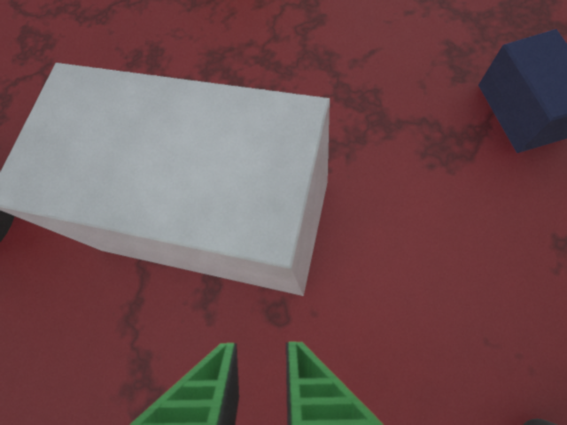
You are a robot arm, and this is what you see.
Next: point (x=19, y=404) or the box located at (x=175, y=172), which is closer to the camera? The box located at (x=175, y=172).
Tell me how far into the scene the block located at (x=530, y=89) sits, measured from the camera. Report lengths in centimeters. I'd estimate 19.9 centimeters.
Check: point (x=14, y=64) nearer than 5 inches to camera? Nope
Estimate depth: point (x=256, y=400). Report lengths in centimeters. 19.6 centimeters or so.
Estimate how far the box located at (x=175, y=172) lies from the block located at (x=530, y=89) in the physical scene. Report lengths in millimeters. Looks like 191 millimeters.
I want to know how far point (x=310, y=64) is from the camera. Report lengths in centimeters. Point (x=310, y=64) sits about 26.3 centimeters away.
